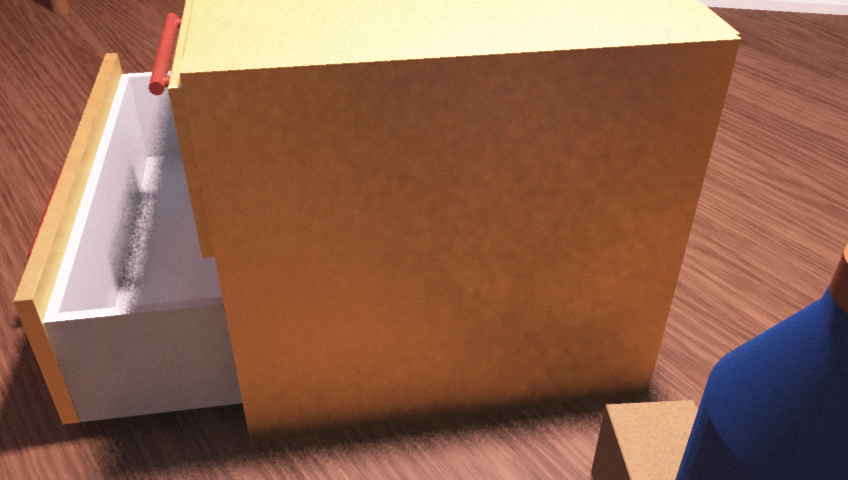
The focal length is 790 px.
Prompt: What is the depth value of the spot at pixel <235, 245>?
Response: 48.2 cm

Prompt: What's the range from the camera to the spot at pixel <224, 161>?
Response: 44.6 cm

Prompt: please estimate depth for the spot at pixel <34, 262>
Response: 53.8 cm

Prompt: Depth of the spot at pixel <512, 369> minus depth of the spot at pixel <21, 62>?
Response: -52.9 cm

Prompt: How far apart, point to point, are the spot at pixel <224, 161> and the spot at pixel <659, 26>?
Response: 26.6 cm

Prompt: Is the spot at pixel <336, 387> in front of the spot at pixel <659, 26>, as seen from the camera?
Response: no

